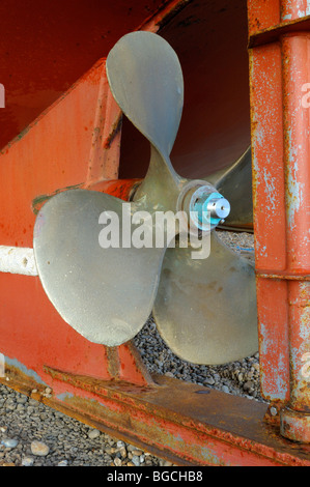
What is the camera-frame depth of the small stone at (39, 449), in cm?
180.4
